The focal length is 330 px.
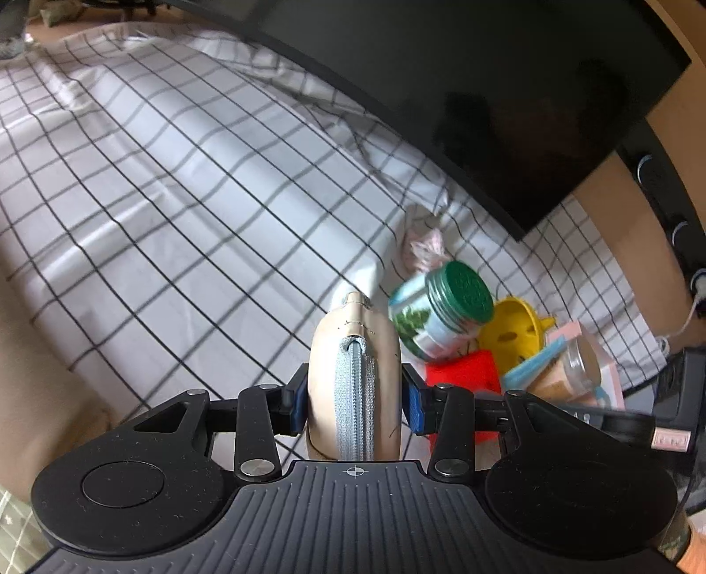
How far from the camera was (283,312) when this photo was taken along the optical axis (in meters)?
0.255

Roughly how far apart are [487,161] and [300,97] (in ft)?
0.866

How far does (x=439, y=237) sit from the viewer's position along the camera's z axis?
1.222 ft

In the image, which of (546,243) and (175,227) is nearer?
(175,227)

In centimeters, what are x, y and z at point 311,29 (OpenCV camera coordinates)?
(-5.6, -34.7, 33.1)

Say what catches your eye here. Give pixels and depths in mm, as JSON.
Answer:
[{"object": "pink box", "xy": [615, 385], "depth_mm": 496}, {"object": "round beige zip pouch", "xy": [355, 380], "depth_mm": 106}, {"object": "checked tablecloth", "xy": [177, 198], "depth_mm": 250}, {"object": "dark monitor", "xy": [485, 88], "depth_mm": 317}]

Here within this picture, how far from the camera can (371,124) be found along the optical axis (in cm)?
45.6

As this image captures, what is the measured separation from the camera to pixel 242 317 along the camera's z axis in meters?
0.233

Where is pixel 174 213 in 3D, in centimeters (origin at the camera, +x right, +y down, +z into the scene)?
(-15.1, -6.6, 24.3)

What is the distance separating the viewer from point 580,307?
1.716 feet

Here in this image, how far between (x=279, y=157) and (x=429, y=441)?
30.2 cm

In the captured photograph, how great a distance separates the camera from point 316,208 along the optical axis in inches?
11.65

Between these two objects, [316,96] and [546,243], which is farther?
[546,243]

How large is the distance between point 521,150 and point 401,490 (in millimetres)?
410

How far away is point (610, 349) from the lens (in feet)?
1.818

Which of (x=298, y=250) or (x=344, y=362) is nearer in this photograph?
(x=344, y=362)

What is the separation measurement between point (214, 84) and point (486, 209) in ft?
1.226

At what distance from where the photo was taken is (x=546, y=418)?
7.6 centimetres
